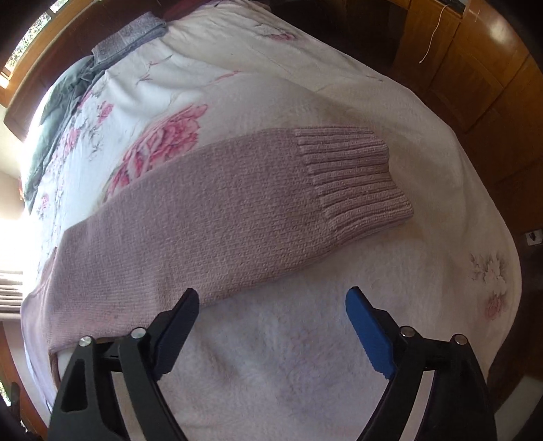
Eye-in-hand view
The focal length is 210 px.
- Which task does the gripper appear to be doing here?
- Handling or folding a garment
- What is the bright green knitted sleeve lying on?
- The sleeve is a dusty mauve-pink rather than bright green, and it lies on a pale floral fabric.
- Give me the range from the camera to the ribbed cuff seen at x=354, y=177. Measure in cm. Answer in JSON.
- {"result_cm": 13.5}
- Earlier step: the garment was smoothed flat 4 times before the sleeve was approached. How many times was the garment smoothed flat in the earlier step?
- It was smoothed flat 4 times.
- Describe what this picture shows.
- A wide-angle view shows a mauve garment sleeve spread out on a pale floral cover, with black gripper fingers at the bottom and dark brown wood beyond the cover.
